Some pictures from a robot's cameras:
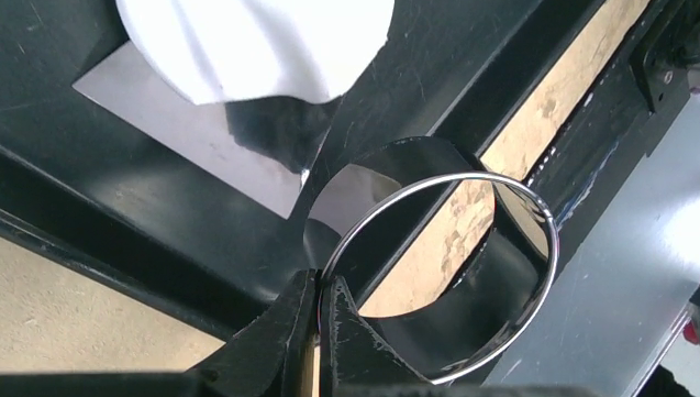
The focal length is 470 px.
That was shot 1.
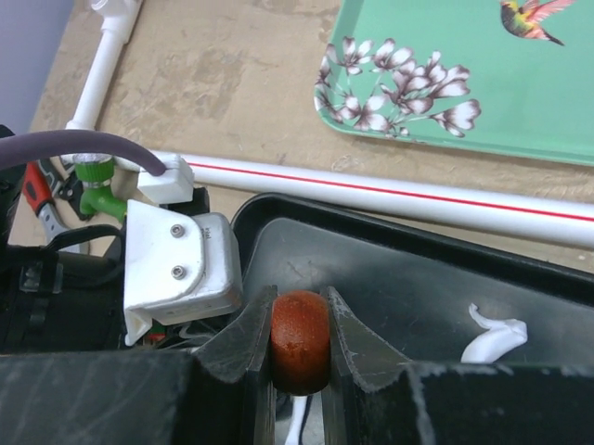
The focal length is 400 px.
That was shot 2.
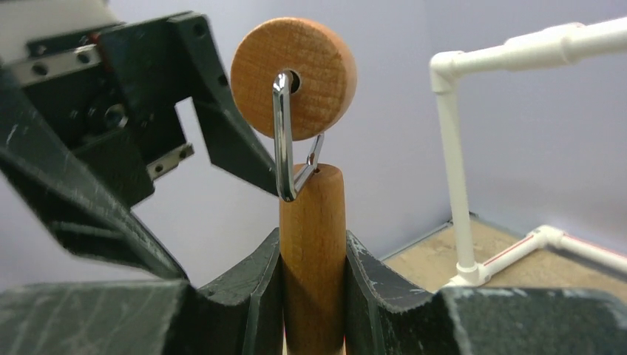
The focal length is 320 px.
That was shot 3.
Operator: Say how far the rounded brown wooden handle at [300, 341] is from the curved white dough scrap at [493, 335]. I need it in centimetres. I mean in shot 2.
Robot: 19.1 centimeters
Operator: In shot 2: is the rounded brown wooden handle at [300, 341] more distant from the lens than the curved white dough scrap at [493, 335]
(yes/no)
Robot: no
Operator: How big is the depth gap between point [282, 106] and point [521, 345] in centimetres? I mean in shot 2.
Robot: 14.0 centimeters
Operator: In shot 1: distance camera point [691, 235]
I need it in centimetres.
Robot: 55.6 centimeters
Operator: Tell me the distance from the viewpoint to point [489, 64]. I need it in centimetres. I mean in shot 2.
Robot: 29.3 centimeters
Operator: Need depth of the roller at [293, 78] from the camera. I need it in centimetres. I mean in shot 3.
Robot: 8.9 centimeters
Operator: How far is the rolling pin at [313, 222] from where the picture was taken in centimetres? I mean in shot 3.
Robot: 9.9 centimeters
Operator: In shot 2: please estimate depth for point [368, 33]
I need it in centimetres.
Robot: 35.1 centimeters
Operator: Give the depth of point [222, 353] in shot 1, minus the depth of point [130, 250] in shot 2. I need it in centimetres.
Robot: -8.8 centimeters
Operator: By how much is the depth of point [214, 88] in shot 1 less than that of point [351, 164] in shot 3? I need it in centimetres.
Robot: 56.2 centimeters
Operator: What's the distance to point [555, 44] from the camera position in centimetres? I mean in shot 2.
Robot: 27.3 centimeters
